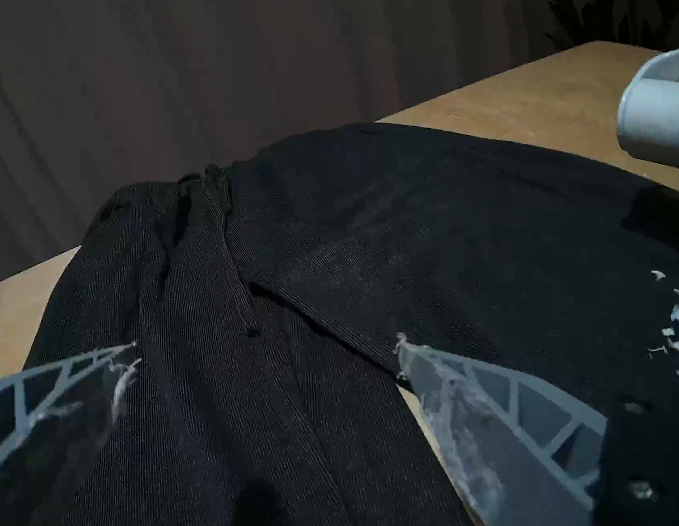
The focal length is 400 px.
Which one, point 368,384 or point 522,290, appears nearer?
point 368,384

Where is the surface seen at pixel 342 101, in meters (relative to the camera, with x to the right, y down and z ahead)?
(0.020, -0.467, 1.119)

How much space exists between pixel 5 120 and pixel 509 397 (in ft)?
3.90

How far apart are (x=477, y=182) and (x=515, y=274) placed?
10.4 centimetres

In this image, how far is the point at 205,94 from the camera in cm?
99.6

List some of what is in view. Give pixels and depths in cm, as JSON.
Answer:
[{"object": "pants", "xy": [436, 235], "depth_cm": 28.1}]

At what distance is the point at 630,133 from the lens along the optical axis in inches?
7.74

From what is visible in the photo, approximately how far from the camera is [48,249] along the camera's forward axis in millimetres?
994

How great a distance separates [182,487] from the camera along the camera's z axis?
0.17 metres

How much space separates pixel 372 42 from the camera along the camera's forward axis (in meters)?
1.05

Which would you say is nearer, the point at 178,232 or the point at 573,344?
the point at 573,344

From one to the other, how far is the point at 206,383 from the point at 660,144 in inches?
10.80

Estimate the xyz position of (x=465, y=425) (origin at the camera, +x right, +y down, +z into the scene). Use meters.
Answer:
(0.028, 0.036, 0.088)

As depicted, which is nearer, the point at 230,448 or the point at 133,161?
the point at 230,448

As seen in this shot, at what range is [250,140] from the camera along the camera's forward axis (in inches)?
43.30

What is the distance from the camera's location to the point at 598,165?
0.29 metres

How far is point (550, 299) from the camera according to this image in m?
0.22

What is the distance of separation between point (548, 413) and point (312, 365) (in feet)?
0.51
